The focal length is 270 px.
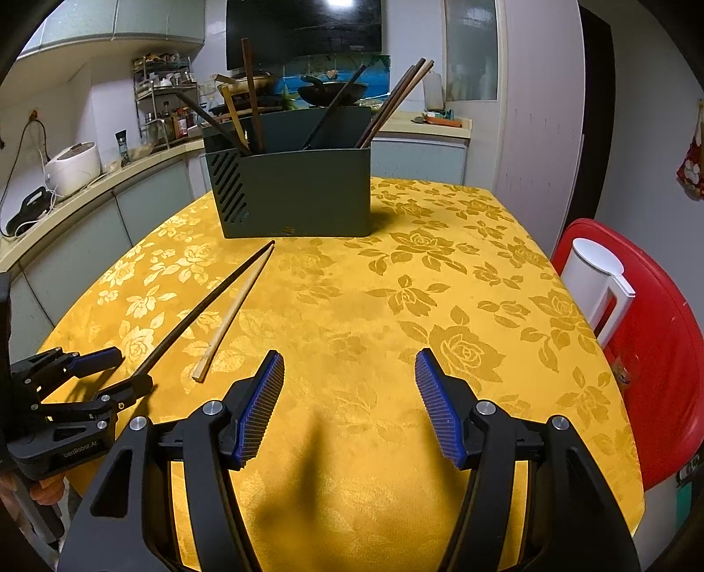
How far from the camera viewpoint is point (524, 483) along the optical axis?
104 mm

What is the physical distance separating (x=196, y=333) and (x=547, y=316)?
33.1 centimetres

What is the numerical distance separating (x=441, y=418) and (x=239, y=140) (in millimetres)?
328

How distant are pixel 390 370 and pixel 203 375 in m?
0.139

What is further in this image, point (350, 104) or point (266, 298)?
point (350, 104)

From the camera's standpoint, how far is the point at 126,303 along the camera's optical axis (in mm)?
242

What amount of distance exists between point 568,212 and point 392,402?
947 millimetres

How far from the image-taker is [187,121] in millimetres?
1094

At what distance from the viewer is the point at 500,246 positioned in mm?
320

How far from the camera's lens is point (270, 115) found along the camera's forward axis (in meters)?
0.279

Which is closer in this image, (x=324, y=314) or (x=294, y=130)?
(x=324, y=314)

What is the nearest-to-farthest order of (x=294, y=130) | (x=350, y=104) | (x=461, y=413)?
(x=461, y=413) < (x=294, y=130) < (x=350, y=104)

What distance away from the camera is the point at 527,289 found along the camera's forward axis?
0.813ft

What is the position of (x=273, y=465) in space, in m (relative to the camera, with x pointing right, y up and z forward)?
(-0.044, -0.103, 0.128)

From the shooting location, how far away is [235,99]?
970 mm

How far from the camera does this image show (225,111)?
0.939 metres

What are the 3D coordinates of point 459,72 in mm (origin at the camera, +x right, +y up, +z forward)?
(489, 965, 844)
